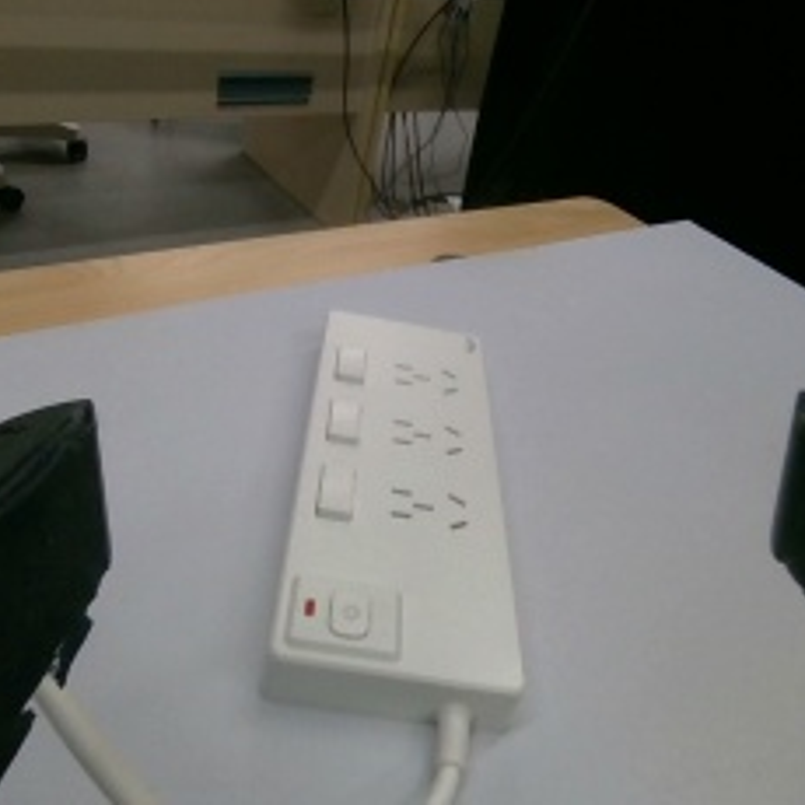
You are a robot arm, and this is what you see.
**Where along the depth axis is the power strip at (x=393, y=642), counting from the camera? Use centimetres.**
25.2

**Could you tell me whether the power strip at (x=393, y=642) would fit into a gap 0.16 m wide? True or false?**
True

